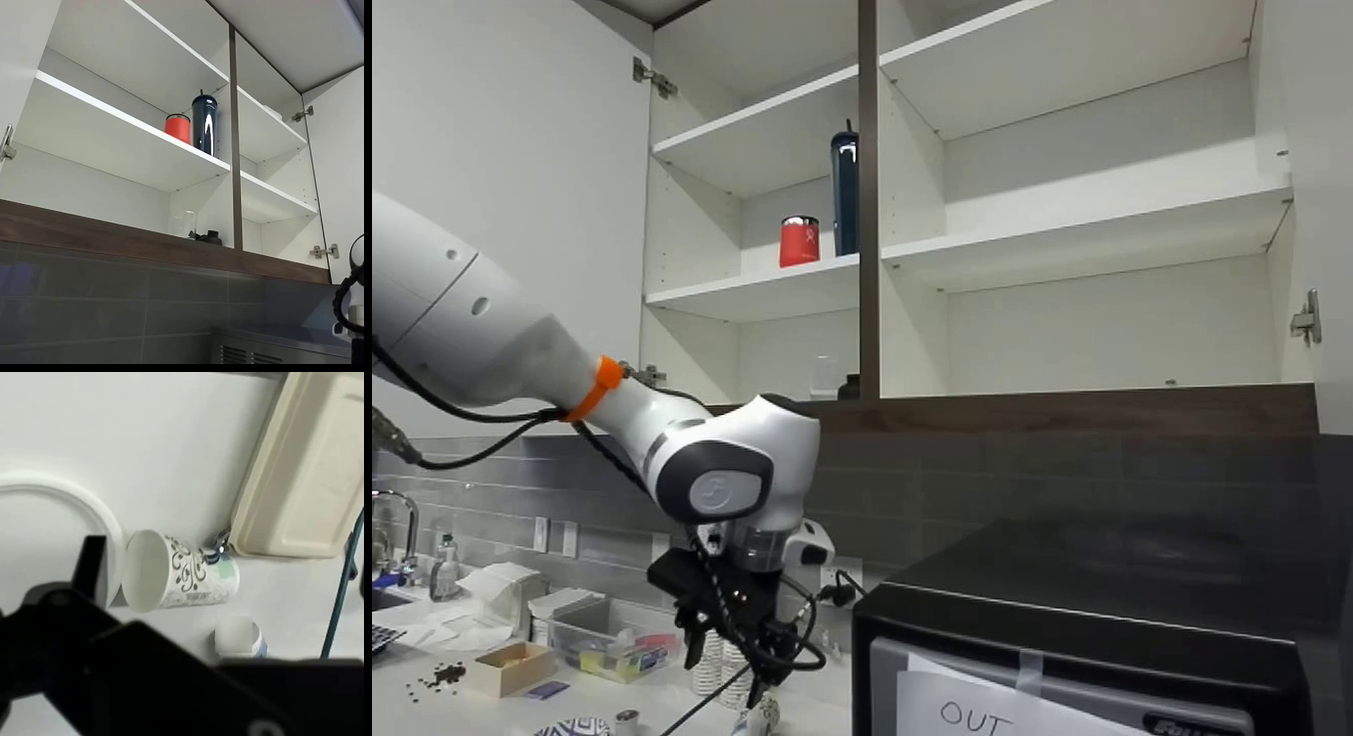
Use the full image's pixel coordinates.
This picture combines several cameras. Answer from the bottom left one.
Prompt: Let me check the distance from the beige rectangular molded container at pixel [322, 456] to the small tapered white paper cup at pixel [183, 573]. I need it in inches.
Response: ~7.1 inches

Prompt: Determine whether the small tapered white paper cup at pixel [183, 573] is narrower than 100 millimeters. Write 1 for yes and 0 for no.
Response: 1

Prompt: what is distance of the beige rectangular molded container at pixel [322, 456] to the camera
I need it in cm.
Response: ~47.2 centimeters

